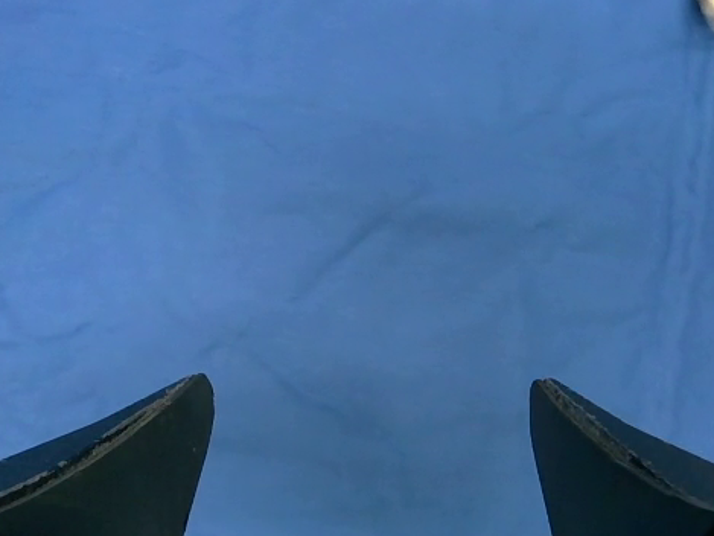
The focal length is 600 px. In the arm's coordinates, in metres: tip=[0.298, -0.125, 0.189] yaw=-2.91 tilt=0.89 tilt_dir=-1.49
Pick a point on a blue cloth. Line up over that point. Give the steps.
Blue cloth: pixel (381, 188)
Spot straight below the gripper: (329, 350)
Offset right in the image ≈ 0.026 m
Offset up in the image ≈ 0.085 m
Image right, in the arm's axes = (cos(yaw), sin(yaw)) = (cos(-2.91), sin(-2.91)) = (-0.973, -0.230)
Image up, in the arm's axes = (-sin(yaw), cos(yaw)) = (0.230, -0.973)
Move = offset right * image right + offset up * image up = 0.026 * (-0.973, -0.230) + 0.085 * (0.230, -0.973) = (-0.006, -0.089) m
New position = tip + move = (0.298, -0.125) + (-0.006, -0.089) = (0.292, -0.214) m
Length of the move = sqrt((-0.006)^2 + (-0.089)^2) = 0.089 m
Lined up to begin with (within 0.02 m)? 0.089 >= 0.02, so no
